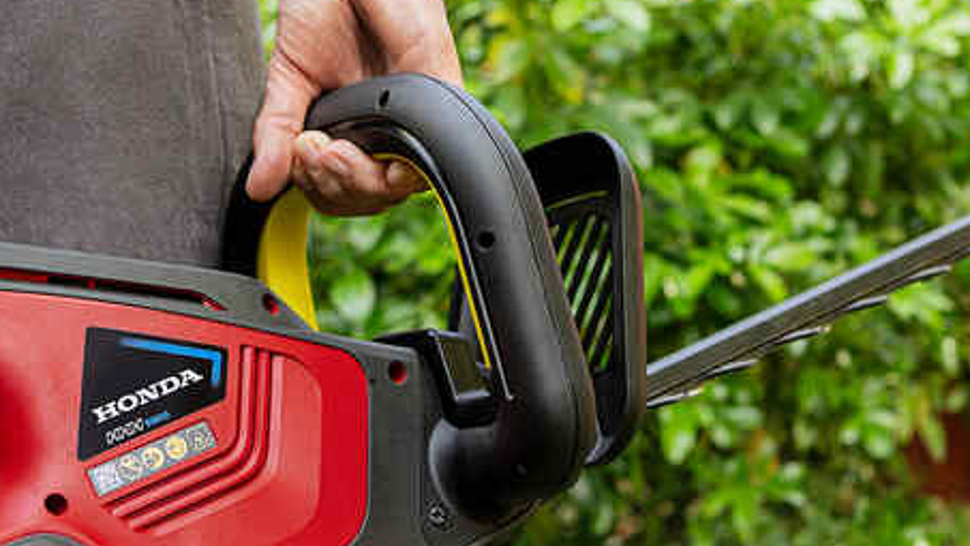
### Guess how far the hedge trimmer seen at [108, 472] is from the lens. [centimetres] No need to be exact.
117 centimetres

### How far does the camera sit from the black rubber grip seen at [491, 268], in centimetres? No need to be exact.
118 centimetres

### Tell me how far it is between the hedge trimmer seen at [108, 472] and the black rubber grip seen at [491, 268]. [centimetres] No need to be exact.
20 centimetres

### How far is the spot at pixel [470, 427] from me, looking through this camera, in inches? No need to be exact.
49 inches

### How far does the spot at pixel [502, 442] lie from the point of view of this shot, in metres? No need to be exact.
1.20 metres

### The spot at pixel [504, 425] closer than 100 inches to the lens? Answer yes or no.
yes

